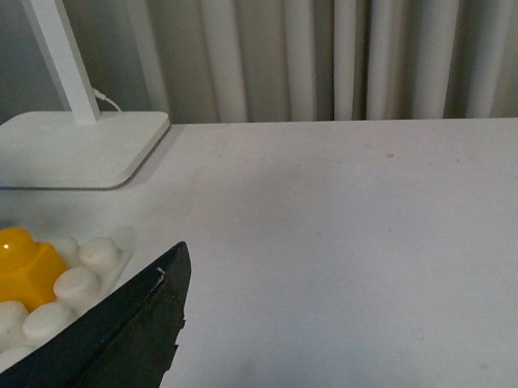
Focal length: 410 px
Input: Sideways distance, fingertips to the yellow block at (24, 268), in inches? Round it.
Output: left 8 inches
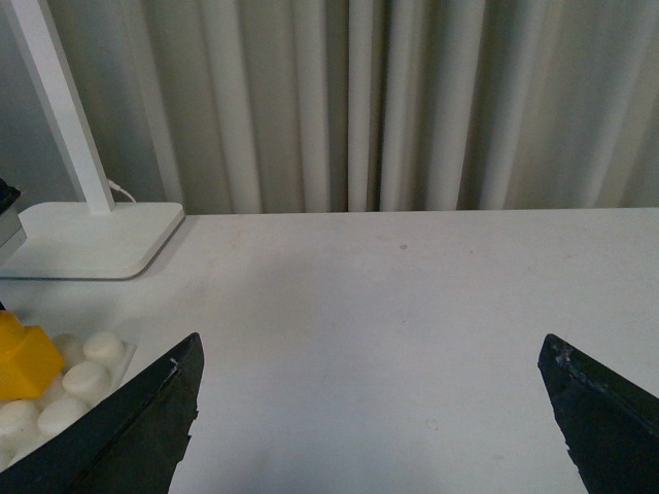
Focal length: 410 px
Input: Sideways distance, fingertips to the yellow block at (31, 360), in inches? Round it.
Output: left 8 inches
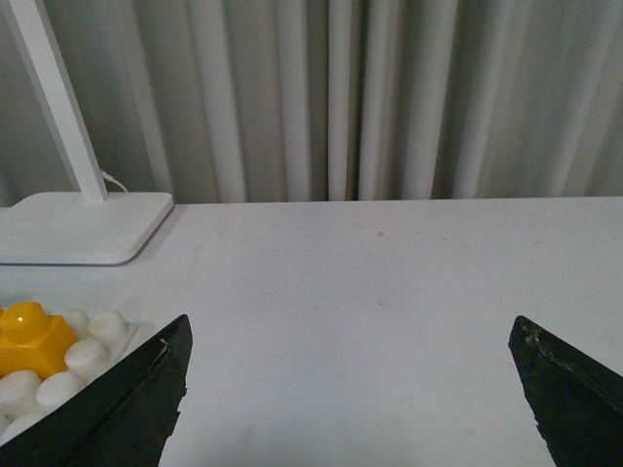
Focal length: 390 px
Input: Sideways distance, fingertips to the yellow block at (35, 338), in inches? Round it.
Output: left 8 inches
